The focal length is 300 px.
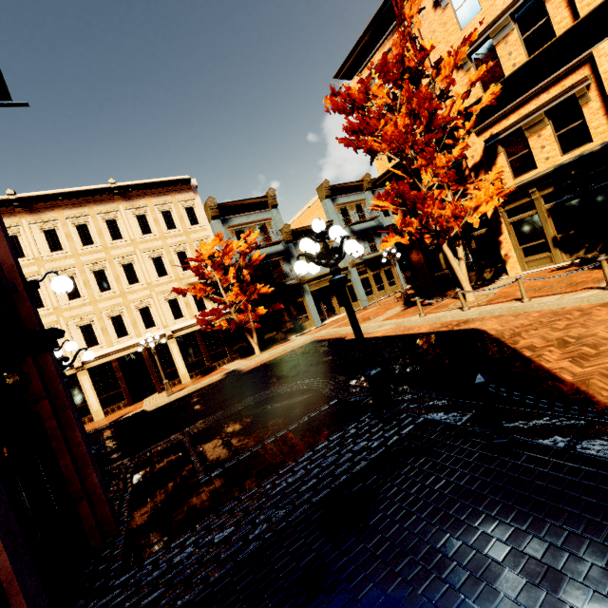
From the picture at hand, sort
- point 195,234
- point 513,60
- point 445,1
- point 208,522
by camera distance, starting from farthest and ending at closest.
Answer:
point 195,234 > point 445,1 > point 513,60 > point 208,522

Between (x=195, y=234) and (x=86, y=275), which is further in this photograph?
(x=195, y=234)

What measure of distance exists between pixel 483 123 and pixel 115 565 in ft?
61.6

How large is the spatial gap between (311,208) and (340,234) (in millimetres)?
25247

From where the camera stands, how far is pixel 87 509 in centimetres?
452

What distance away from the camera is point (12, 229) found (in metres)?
17.1

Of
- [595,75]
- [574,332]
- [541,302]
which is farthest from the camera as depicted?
[595,75]

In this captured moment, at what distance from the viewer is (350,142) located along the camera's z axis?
1319cm

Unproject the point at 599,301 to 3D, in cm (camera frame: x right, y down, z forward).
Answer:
(726, -6, 745)

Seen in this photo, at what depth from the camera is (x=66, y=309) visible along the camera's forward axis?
57.7ft

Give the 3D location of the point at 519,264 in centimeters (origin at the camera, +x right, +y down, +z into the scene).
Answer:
(1016, -186, 1436)

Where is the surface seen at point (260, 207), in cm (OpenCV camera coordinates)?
(-341, -760, 2395)

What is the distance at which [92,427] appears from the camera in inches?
622

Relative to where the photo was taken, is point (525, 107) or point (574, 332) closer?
point (574, 332)

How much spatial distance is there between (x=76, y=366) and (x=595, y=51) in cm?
2660

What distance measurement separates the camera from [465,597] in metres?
2.26

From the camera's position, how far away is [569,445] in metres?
3.27

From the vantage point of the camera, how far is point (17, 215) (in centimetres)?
1725

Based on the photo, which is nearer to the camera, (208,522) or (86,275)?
(208,522)

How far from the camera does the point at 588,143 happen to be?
1135cm

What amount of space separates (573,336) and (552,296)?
3.41m

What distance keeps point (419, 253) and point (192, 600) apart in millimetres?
18642

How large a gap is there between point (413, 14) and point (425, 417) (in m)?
13.4
